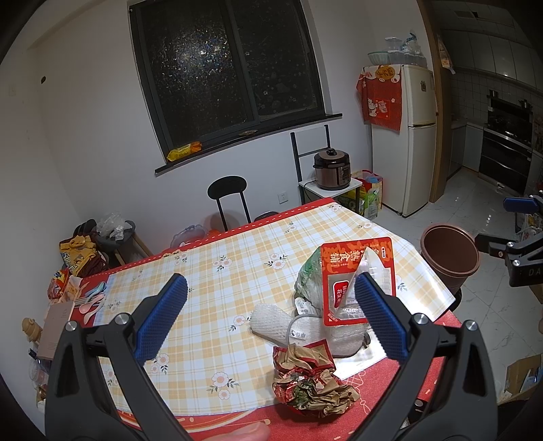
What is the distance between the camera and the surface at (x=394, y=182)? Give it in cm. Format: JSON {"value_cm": 166.6}
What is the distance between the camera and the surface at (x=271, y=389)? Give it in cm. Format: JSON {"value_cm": 31.3}
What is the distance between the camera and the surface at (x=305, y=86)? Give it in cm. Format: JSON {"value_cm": 156.9}
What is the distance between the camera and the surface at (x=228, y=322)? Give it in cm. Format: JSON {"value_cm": 47.7}
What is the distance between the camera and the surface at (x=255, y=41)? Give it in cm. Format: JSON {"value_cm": 121.1}
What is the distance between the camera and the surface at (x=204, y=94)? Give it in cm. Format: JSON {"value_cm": 126.9}
